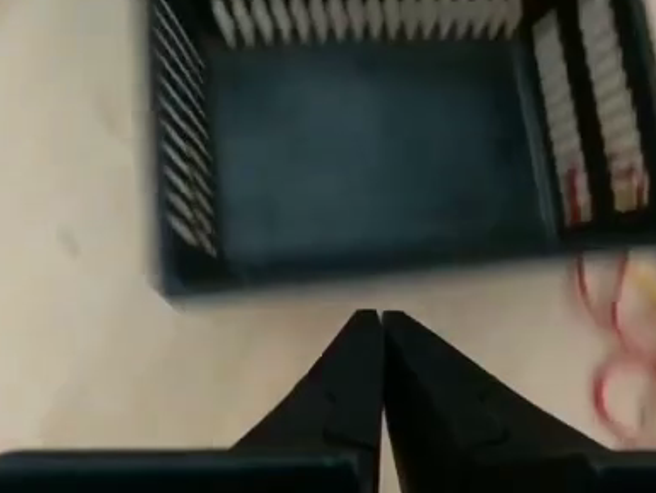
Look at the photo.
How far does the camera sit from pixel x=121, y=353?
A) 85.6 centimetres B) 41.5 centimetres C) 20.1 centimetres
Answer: C
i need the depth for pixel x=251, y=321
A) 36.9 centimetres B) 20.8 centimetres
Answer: B
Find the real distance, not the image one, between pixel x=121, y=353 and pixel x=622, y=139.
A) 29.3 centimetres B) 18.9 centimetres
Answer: B
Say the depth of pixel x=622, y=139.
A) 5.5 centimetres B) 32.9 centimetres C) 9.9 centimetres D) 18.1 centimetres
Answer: D
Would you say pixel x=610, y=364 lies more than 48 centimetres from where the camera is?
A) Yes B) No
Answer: B
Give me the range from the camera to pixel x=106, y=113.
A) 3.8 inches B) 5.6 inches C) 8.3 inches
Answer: C
